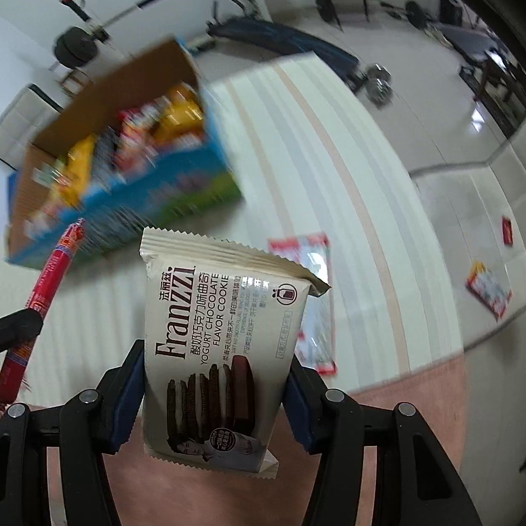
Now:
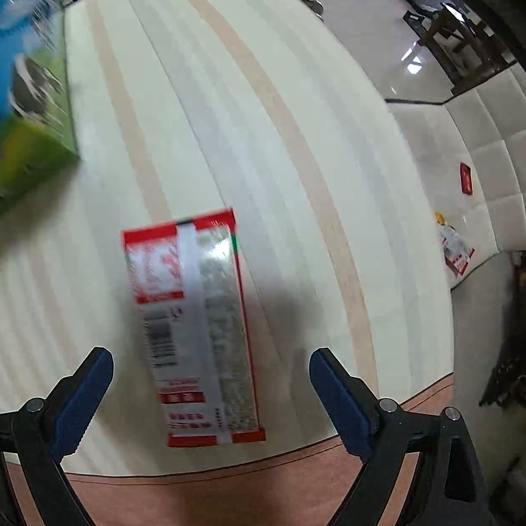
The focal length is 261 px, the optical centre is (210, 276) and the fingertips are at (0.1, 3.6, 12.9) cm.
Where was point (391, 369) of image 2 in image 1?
[414, 335]
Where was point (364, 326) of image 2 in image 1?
[395, 303]
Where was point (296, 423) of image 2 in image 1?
[355, 369]
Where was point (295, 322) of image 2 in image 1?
[355, 298]
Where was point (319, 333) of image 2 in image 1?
[369, 305]
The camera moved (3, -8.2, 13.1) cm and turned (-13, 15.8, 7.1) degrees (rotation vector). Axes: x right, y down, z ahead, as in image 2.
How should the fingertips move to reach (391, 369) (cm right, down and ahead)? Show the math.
Match in image 1: (414, 335)
Lens distortion: too large to triangulate
Depth by eye ~ 14.9 cm
Right of the camera ~ 13.4 cm
Down from the camera ~ 6.9 cm
Offset = (right, down, depth) - fingertips = (13.4, 6.9, 14.9) - (0.1, 3.6, 12.9) = (13.3, 3.3, 2.0) cm
Between the fingers? no
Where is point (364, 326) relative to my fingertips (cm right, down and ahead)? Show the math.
Match in image 1: (395, 303)
Lens distortion: large, but it has little effect on this depth
With the camera's turn undone = (395, 303) rotated by (13, -15.8, -7.1) degrees = (302, 228)
Disparity in y = 228 - 326 = -98 px
Pixels from centre = 228 - 276 = -48 px
Depth = (focal length * move down - pixels from centre * move ahead) / disparity = (261 * (-8.2) - (-48) * 13.1) / (-98) = (-2140.2 - (-628.8)) / (-98) = -1511.4 / (-98) = 15.4 cm
Right of the camera ~ 10.6 cm
Down from the camera ~ 3.5 cm
Offset = (right, down, depth) - fingertips = (10.6, 3.5, 15.4) - (0.1, 3.6, 12.9) = (10.5, -0.1, 2.5) cm
Between the fingers? no
